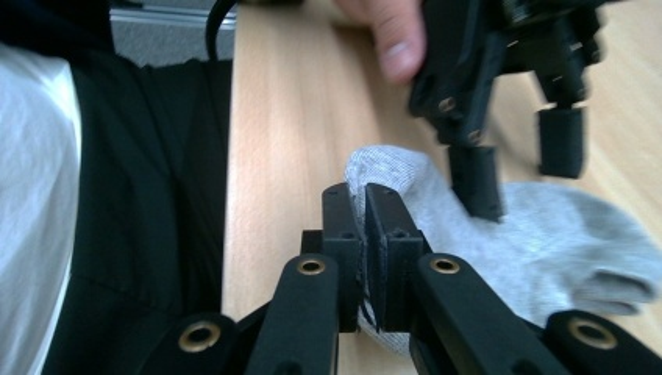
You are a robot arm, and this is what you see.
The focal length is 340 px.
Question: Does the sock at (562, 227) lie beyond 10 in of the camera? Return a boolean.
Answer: false

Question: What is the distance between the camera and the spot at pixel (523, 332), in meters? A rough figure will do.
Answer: 0.05 m

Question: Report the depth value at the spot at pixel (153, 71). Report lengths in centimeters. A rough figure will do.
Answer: 29 cm

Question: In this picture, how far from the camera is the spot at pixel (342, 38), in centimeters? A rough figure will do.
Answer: 26 cm

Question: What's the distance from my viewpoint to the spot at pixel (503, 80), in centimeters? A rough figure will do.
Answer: 26 cm

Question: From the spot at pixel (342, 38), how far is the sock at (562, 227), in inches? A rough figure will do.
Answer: 8 in

